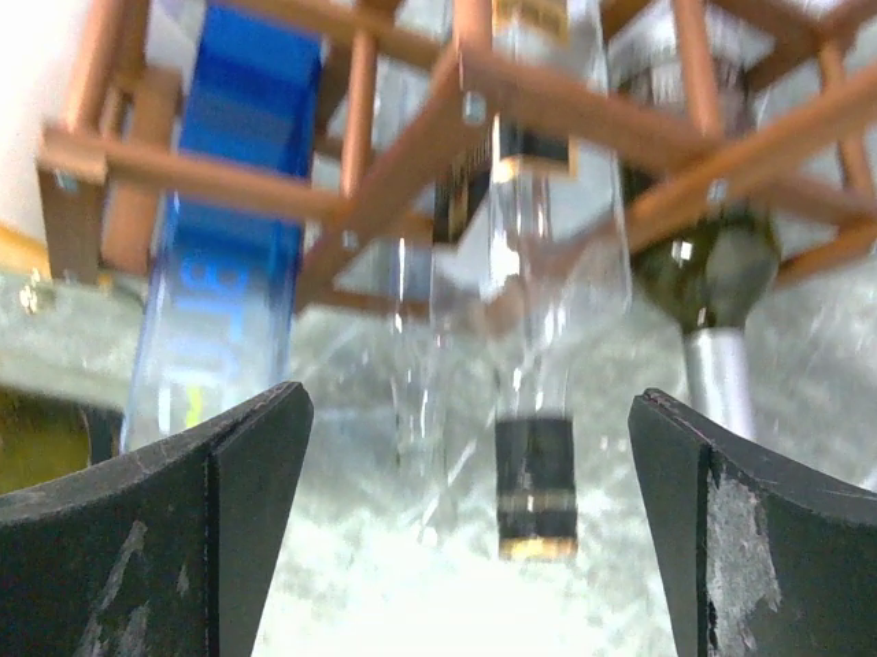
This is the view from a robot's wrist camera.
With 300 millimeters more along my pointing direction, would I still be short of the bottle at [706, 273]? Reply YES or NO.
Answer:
NO
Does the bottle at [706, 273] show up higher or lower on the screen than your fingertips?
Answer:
higher
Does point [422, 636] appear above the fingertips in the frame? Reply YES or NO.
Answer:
NO
